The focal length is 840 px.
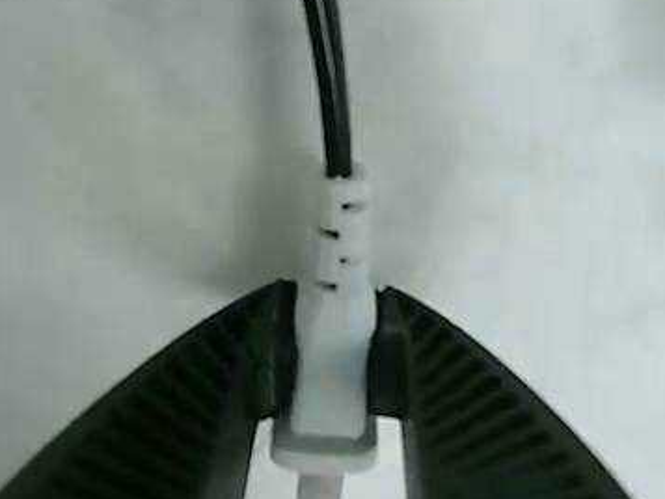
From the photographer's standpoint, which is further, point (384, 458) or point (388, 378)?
point (384, 458)

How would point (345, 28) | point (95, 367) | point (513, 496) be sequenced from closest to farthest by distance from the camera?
point (513, 496) < point (345, 28) < point (95, 367)

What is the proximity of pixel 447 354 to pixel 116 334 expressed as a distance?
5.3 cm

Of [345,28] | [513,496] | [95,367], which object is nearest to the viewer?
[513,496]

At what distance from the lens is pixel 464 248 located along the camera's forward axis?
0.12 metres

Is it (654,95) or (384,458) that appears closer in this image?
(654,95)

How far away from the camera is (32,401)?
14.0 centimetres

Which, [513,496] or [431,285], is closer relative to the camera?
[513,496]

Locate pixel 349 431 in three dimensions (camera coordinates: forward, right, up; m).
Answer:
(0.123, 0.002, -0.026)

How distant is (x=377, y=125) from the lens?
117 mm

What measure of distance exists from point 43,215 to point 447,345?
6.2 centimetres

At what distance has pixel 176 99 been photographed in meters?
0.12

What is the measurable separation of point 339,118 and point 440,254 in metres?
0.03

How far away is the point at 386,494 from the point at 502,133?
0.213 ft

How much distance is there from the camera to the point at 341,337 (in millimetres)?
120

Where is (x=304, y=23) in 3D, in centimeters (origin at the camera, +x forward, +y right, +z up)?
(11.1, -0.4, 3.0)

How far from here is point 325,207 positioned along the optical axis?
0.11 meters

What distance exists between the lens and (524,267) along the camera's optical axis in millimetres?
126

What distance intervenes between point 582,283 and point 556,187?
16 millimetres

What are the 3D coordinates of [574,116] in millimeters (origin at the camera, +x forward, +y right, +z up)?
(115, 33, 18)

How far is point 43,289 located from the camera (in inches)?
5.14

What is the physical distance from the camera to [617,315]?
0.13 meters

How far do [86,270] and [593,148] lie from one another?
76 millimetres
